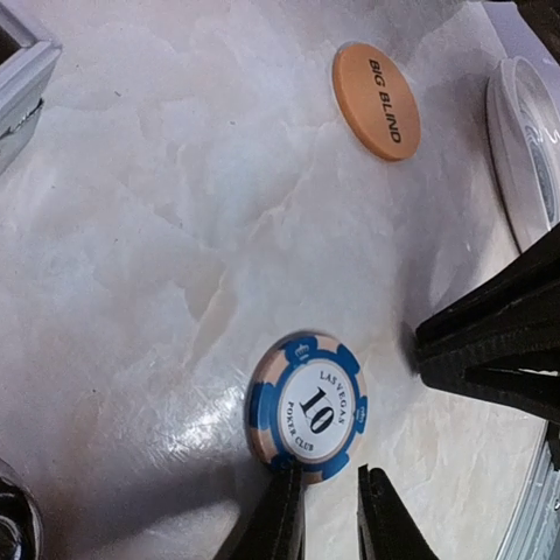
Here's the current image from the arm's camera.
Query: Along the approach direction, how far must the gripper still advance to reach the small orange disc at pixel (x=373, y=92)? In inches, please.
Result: about 3.7 inches
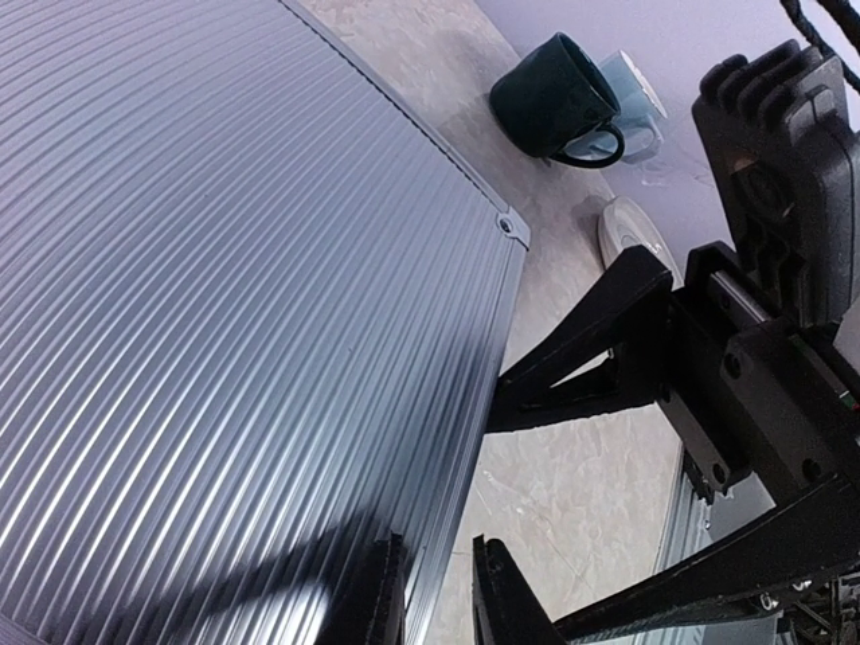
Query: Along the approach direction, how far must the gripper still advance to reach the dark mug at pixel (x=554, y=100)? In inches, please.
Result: about 12.7 inches
